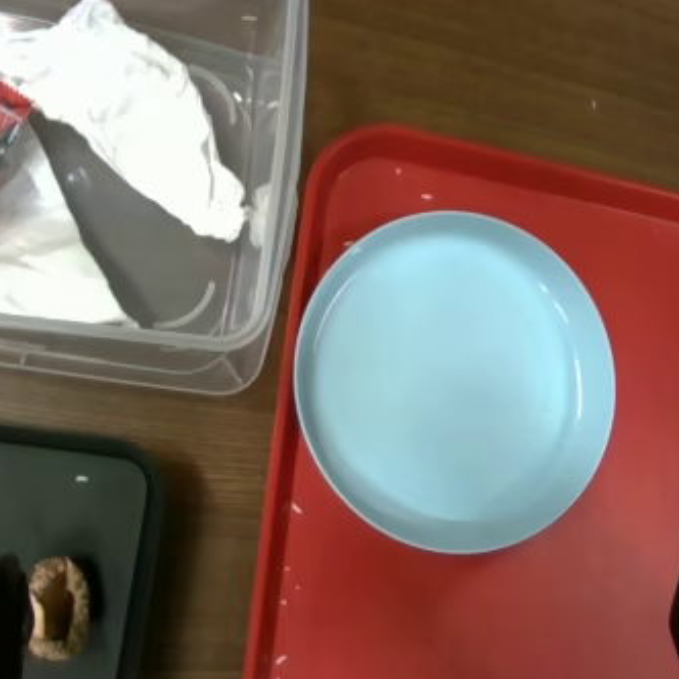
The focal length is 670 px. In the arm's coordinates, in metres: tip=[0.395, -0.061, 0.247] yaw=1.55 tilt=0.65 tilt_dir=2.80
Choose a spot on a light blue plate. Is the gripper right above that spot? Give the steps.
Light blue plate: at (453, 373)
Where the gripper would land: (236, 495)
Offset right in the picture ≈ 0.118 m
Offset up in the picture ≈ 0.067 m
Picture right, in the arm's axes = (cos(yaw), sin(yaw)) = (cos(1.55), sin(1.55)) = (0.021, 1.000)
Picture up, in the arm's axes = (-sin(yaw), cos(yaw)) = (-1.000, 0.021)
Move = offset right × picture right + offset up × picture up = 0.118 × (0.021, 1.000) + 0.067 × (-1.000, 0.021) = (-0.065, 0.119) m
Goal = tip + move = (0.395, -0.061) + (-0.065, 0.119) = (0.330, 0.058) m
Length of the move = √((-0.065)² + 0.119²) = 0.136 m
Lined up (within 0.02 m)? 0.136 ≥ 0.02, so no
